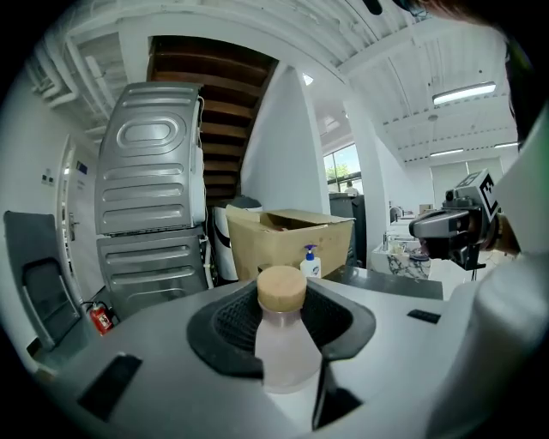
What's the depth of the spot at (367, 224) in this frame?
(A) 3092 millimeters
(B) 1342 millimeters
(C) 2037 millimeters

(B) 1342 millimeters

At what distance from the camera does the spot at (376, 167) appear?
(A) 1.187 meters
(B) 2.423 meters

(A) 1.187 meters

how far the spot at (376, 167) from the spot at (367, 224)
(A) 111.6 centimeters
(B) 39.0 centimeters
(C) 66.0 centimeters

(C) 66.0 centimeters

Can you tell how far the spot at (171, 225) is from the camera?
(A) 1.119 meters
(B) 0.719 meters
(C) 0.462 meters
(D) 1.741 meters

(C) 0.462 meters

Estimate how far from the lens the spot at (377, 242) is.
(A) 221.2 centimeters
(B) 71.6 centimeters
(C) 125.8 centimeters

(C) 125.8 centimeters

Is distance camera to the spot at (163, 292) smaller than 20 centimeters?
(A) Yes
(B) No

(B) No

